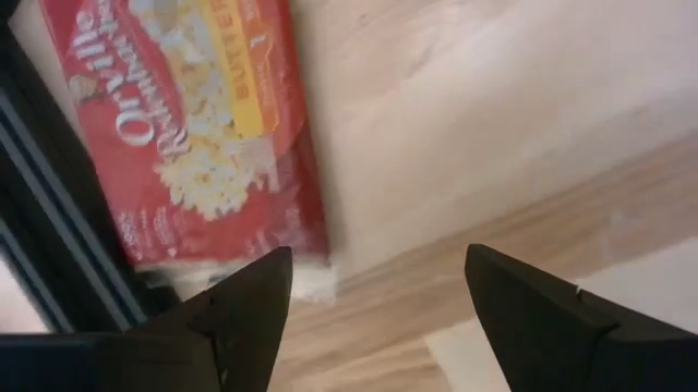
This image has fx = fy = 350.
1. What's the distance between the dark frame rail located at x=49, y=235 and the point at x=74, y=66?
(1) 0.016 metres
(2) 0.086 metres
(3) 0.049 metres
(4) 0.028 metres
2
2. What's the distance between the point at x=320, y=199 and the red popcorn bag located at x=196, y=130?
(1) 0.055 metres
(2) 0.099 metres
1
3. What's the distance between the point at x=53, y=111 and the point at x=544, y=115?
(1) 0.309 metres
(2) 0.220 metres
2
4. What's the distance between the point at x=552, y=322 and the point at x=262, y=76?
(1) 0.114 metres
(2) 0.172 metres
1
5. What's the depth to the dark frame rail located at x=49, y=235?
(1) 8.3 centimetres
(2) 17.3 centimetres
2
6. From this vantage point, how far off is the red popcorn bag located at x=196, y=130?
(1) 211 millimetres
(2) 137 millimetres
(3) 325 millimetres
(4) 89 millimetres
2
